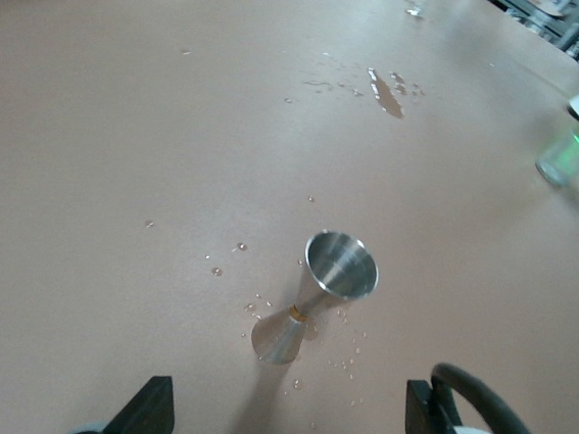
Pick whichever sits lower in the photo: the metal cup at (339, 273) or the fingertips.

the fingertips

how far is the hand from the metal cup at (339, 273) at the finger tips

11 cm

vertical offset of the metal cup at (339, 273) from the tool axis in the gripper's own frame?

up 4 cm

